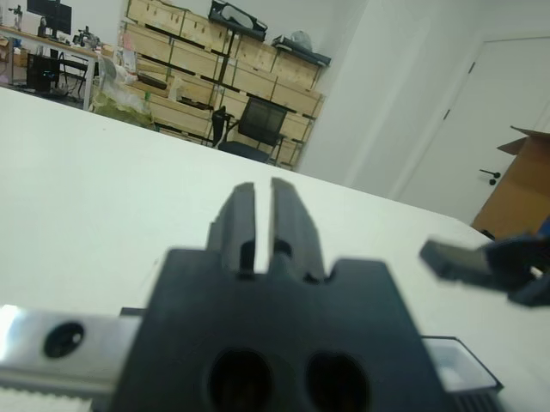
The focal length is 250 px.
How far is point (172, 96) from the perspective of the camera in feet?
9.080

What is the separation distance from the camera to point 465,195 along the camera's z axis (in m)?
2.079

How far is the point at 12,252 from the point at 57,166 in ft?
0.607

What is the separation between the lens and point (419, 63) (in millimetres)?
2370

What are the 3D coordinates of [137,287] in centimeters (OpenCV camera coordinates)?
(-9.6, 6.2, 19.4)

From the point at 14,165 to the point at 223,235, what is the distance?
1.177 feet

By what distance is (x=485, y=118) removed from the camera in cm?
208.5

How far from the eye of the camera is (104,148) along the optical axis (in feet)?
1.398

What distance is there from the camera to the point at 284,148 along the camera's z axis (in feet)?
9.668

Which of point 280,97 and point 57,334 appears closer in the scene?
point 57,334

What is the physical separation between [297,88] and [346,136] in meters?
0.741

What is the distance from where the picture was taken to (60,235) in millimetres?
217

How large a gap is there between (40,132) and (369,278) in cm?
53.1

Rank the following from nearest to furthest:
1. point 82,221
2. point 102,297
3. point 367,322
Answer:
point 367,322 < point 102,297 < point 82,221

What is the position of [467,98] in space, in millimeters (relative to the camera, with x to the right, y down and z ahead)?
(1864, -998, 2273)

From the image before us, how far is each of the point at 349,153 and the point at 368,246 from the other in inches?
98.35

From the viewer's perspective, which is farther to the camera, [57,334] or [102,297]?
[102,297]

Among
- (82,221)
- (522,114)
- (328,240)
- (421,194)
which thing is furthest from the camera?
(421,194)

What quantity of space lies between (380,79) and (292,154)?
3.753ft

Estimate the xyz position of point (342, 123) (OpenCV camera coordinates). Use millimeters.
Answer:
(848, -895, 2681)

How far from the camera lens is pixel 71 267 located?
191mm

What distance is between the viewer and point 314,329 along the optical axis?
0.048 metres

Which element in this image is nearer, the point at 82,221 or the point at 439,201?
the point at 82,221
